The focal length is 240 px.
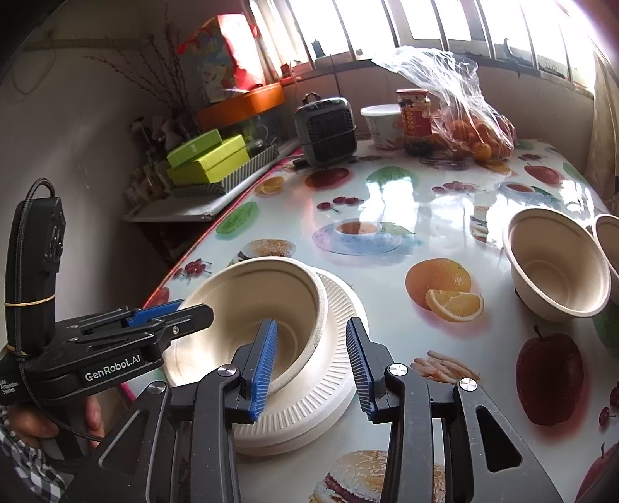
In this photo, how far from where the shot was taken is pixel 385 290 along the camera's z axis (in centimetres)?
21.2

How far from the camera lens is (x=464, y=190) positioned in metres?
0.284

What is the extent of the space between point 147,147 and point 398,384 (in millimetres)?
1219

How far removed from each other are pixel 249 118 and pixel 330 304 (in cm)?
64.9

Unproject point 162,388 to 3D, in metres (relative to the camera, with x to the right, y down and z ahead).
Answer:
(-0.051, 0.043, 0.062)

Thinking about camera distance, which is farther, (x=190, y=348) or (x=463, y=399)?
(x=190, y=348)

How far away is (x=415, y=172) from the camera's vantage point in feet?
1.155

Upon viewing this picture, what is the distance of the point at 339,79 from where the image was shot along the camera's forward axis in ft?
1.865

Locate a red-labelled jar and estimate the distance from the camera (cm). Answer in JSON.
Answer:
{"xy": [415, 120], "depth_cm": 35.1}

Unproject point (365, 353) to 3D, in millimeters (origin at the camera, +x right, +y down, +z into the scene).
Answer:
(23, 36, 90)

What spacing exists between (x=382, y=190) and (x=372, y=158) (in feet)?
0.487

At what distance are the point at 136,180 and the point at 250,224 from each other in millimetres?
861

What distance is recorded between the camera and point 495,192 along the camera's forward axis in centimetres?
26.1

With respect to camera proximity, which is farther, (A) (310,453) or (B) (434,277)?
(B) (434,277)

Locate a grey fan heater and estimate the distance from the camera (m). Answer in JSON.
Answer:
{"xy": [324, 132], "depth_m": 0.403}

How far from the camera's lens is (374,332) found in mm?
186

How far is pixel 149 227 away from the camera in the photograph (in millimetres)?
926

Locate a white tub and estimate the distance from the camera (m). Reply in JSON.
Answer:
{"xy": [382, 124], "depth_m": 0.417}

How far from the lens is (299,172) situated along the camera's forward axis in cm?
47.5

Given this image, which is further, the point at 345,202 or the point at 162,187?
the point at 162,187
